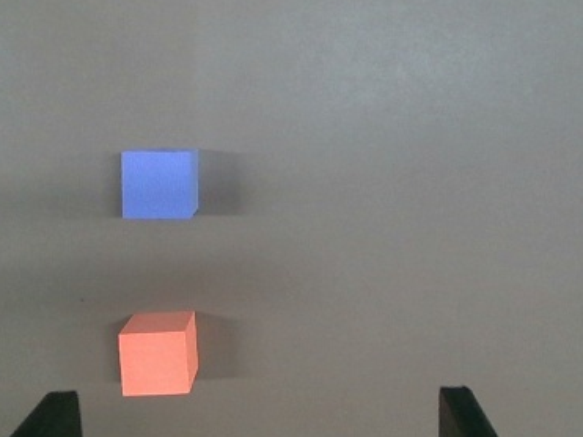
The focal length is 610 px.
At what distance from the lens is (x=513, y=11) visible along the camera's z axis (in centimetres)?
56.9

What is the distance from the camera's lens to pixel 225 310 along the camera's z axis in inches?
24.50

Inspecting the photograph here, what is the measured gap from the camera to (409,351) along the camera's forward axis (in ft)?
2.071

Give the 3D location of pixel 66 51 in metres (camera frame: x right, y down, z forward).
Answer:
(-0.215, -0.160, 0.574)

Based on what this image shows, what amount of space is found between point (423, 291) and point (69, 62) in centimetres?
41.4

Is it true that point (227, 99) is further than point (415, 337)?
No

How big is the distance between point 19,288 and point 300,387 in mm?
301

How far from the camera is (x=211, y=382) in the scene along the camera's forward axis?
2.088 feet

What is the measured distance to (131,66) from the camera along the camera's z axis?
1.894ft

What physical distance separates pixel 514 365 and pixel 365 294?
174 millimetres

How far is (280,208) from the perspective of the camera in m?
0.604

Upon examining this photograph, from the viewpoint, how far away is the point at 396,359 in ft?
2.077

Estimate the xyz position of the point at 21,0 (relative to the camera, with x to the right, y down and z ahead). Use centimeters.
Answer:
(-25.6, -20.7, 56.5)

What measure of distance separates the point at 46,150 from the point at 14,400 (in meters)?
0.261

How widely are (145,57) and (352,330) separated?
0.340m

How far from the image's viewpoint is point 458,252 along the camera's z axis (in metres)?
0.613

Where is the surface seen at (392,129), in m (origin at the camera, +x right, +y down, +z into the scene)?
(0.099, -0.087, 0.590)

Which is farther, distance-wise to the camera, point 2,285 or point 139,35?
point 2,285

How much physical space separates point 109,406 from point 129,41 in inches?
14.54

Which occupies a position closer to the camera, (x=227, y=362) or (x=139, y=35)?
(x=139, y=35)

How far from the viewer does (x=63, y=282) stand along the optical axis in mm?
616
